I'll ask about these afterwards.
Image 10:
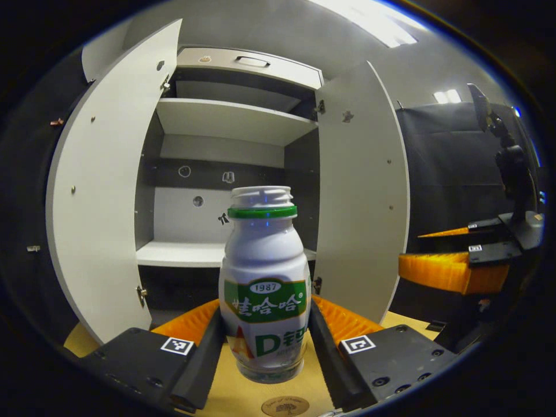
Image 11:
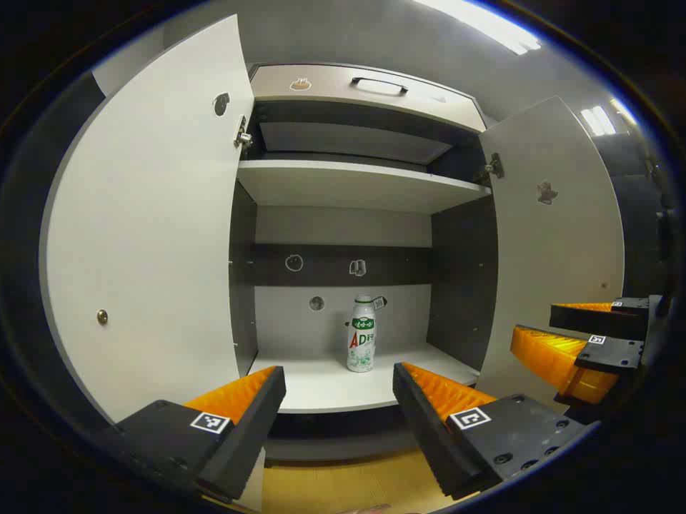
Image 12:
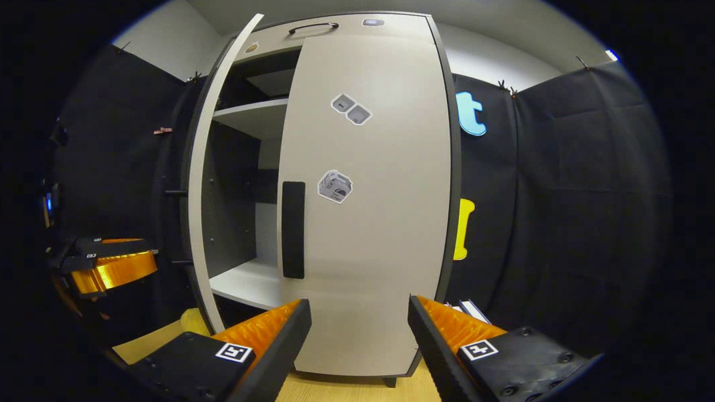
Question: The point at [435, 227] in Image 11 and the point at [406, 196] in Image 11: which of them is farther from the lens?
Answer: point at [435, 227] in Image 11

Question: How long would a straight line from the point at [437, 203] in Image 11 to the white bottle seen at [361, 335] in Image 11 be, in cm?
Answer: 39.4

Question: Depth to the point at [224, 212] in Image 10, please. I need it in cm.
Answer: 65.5

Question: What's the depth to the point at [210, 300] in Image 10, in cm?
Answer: 50.5

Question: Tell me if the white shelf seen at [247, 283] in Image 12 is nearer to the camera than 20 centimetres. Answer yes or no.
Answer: no

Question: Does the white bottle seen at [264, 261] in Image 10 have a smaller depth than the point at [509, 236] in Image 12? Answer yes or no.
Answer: yes

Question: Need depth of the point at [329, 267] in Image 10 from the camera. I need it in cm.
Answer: 45.0

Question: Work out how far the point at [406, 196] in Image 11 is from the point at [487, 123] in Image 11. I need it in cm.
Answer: 29.9

